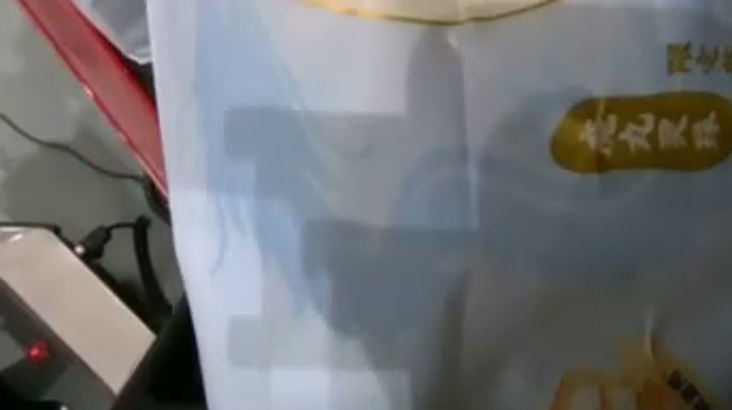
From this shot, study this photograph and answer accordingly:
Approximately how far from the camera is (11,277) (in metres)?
0.973

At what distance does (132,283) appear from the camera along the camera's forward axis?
1146 mm

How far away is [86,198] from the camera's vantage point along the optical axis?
4.008 ft

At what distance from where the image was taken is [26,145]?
1237 mm

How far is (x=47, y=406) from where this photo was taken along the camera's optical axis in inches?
37.98

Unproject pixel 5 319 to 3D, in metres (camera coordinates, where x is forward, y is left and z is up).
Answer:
(0.973, 0.494, -0.158)

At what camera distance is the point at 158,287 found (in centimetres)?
114.8

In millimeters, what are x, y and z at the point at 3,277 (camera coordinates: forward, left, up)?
(969, 494, -100)

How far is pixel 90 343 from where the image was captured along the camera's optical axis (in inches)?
38.68

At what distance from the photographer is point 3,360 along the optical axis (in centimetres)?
96.8

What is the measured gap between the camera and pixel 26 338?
3.184ft
